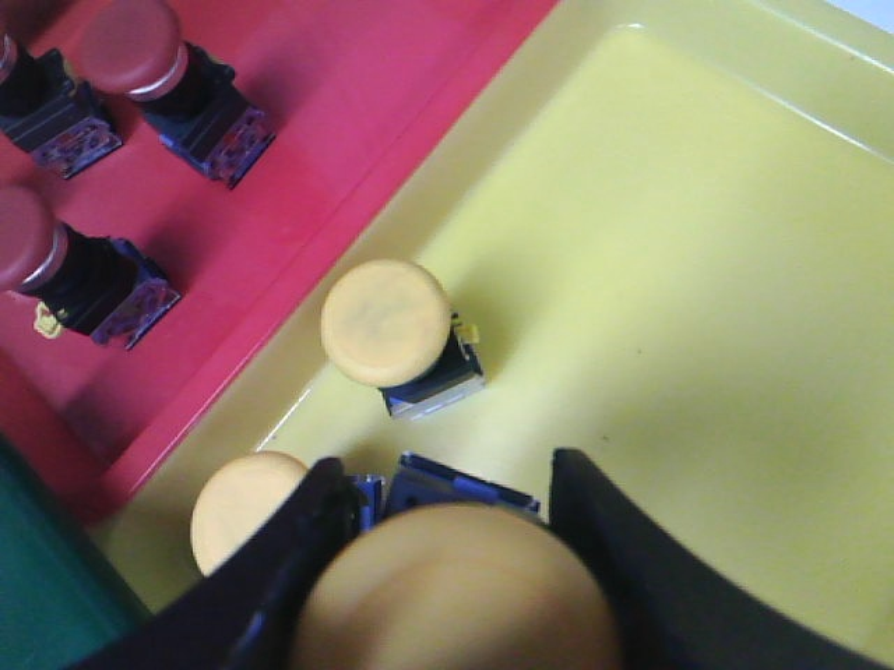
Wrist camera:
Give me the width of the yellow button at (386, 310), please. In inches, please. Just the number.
1.5
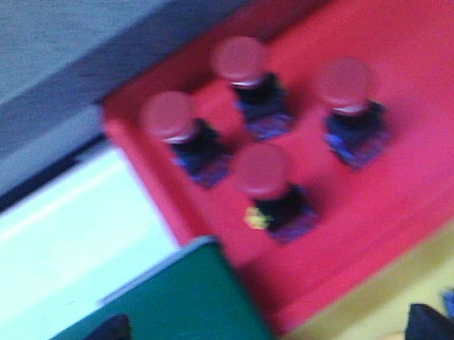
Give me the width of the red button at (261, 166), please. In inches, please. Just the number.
1.2
